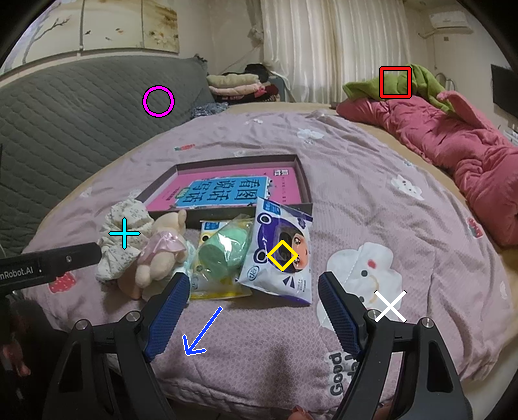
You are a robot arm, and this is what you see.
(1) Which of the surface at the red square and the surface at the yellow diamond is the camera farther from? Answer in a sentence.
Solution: That's the surface at the red square.
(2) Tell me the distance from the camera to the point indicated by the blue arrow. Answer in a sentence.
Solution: That's 147mm.
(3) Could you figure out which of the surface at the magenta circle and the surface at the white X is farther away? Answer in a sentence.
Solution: The more distant is the surface at the magenta circle.
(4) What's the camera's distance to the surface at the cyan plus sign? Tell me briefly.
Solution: Roughly 208mm.
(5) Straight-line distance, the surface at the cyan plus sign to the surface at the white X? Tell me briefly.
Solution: 316mm
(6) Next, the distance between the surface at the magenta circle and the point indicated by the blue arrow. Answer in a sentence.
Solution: It's about 1285mm.
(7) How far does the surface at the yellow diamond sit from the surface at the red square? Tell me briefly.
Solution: Just about 1145mm.
